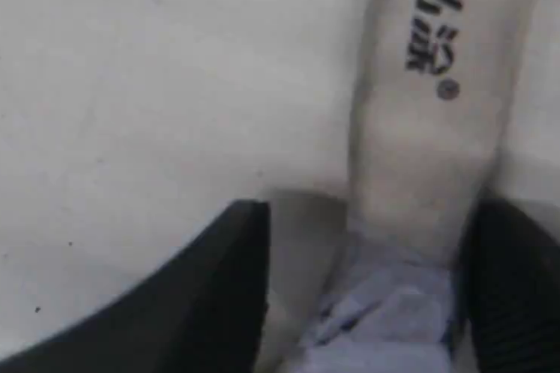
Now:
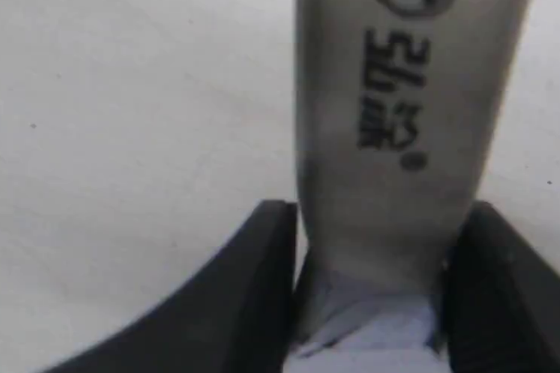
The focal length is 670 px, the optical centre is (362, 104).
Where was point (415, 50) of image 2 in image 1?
moved
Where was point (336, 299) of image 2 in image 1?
moved
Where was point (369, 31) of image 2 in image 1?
moved
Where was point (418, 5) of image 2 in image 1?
moved
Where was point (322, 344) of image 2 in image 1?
moved
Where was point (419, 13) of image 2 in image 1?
moved
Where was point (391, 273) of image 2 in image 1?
moved
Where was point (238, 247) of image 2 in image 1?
on the gripper
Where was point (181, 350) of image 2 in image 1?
on the gripper
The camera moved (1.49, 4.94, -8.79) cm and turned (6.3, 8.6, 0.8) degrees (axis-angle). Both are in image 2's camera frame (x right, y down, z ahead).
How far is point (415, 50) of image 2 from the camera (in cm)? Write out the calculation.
In image 1: it moved, so can't triangulate
Estimated depth ≈ 8.0 cm
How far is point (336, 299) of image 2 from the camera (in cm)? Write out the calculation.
In image 1: it moved, so can't triangulate
Estimated depth ≈ 11.2 cm
